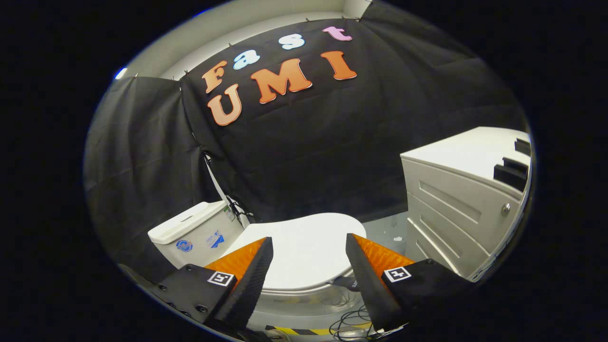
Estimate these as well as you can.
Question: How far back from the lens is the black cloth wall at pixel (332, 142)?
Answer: ~77.1 centimeters.

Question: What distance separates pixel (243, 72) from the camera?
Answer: ~71.7 centimeters.

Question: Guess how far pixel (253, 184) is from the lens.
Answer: ~95.0 centimeters.

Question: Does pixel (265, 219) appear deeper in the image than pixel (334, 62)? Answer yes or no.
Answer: Yes.

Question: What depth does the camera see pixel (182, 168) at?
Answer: ~76.3 centimeters.

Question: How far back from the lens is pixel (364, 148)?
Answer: ~75.1 centimeters.

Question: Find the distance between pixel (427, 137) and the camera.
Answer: ~65.4 centimeters.

